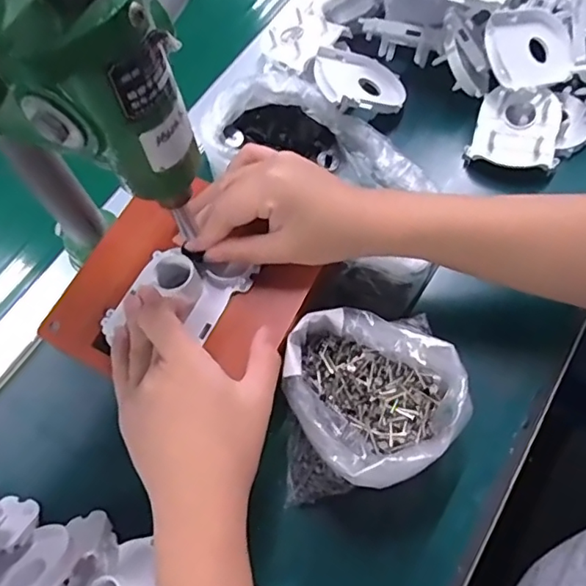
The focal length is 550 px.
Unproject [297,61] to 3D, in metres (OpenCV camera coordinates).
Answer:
(0.004, -0.215, 0.513)

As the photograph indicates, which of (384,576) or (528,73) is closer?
(384,576)

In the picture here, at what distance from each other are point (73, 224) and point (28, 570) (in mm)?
226

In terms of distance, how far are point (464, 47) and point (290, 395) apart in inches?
13.12

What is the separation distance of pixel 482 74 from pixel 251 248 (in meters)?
0.29

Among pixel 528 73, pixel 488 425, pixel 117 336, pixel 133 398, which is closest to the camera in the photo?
pixel 133 398

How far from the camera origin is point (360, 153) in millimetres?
477

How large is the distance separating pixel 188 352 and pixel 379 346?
0.13 m

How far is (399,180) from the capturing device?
0.46m

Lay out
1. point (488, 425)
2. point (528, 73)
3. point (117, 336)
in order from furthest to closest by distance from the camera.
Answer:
point (528, 73)
point (488, 425)
point (117, 336)

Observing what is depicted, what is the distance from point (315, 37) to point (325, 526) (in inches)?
16.67

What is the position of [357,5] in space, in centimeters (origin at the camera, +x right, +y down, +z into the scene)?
(6.0, -26.5, 51.1)

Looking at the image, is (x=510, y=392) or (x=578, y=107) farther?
(x=578, y=107)

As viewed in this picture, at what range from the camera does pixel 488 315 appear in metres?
0.41

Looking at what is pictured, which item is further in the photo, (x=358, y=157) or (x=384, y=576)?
(x=358, y=157)

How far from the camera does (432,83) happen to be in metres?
0.51

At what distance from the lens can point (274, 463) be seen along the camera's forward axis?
375 millimetres

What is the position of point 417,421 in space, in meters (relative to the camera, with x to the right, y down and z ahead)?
(0.078, 0.080, 0.345)

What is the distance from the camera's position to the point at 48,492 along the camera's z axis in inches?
14.78

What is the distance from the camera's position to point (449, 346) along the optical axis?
33.9 centimetres

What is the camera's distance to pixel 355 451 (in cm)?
33.5

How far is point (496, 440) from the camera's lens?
14.74 inches

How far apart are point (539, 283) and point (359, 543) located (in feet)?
0.67
